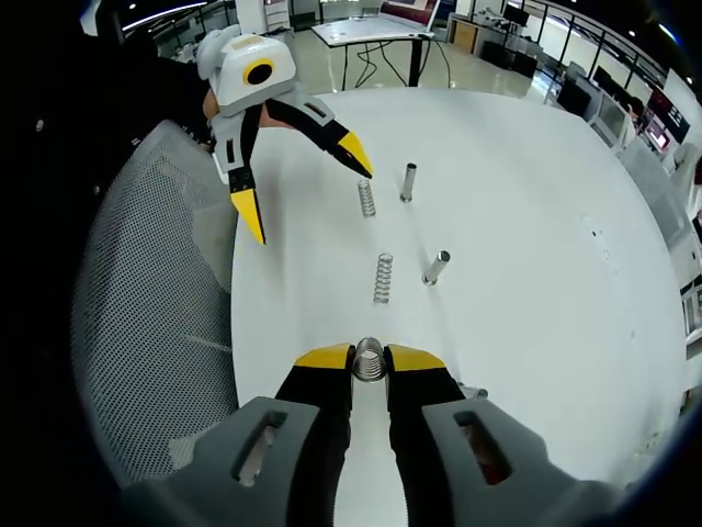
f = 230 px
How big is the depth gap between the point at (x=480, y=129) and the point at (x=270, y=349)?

196 mm

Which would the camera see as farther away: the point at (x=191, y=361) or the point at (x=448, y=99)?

the point at (x=448, y=99)

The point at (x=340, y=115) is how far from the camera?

428 mm

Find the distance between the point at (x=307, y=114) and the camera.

183 mm

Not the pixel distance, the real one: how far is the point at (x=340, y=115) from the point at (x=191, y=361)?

496 mm

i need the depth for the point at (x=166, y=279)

187 mm

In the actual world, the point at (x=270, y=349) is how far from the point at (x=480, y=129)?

555 mm

